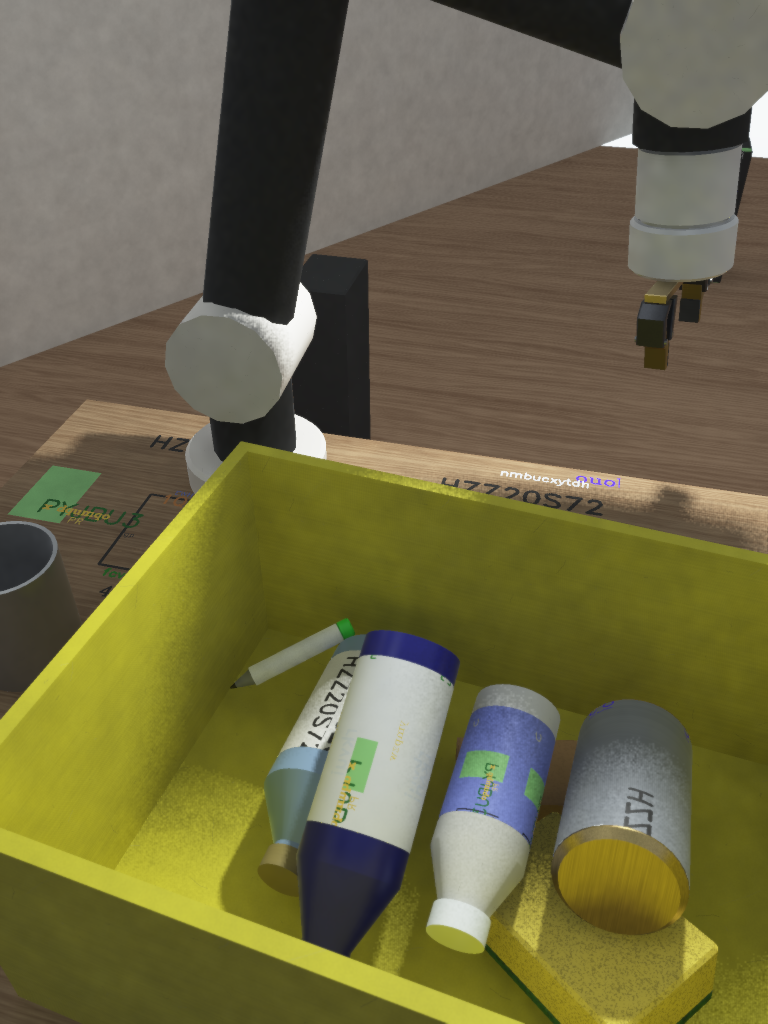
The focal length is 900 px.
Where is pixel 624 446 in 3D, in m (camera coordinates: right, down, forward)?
(0.654, -0.178, 2.436)

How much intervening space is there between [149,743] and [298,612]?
0.160 m

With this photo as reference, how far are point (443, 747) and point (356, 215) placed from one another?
3228 millimetres

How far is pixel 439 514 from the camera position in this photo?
1.848 feet

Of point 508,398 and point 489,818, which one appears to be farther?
point 508,398

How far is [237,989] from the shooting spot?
1.202 ft

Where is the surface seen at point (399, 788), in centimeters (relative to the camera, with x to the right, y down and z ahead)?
(0.8, 14.2, 46.2)

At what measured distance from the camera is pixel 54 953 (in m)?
0.420

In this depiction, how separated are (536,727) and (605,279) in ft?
9.907

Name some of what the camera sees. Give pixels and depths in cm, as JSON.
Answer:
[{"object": "can", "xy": [627, 820], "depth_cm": 43.3}, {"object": "sponge", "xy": [595, 958], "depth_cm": 44.1}]

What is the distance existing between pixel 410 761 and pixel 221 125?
45.4cm

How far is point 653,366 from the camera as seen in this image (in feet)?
2.136

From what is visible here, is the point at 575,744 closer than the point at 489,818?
No

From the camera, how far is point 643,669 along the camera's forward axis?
58.2cm

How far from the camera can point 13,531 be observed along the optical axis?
0.653 metres

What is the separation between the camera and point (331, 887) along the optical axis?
44.2 cm

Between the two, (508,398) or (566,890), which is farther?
(508,398)

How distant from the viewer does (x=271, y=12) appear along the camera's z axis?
0.566m
